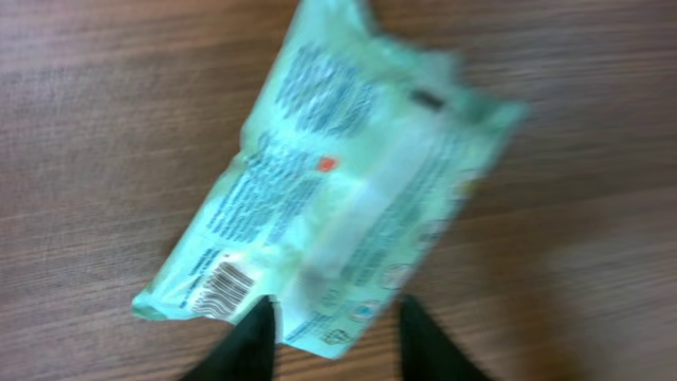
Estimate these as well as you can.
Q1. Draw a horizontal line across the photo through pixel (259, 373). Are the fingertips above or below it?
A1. above

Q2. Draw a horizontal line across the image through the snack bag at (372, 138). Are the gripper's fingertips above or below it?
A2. below

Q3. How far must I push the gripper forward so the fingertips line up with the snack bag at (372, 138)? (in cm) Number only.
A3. 3

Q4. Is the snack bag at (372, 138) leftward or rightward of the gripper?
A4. right

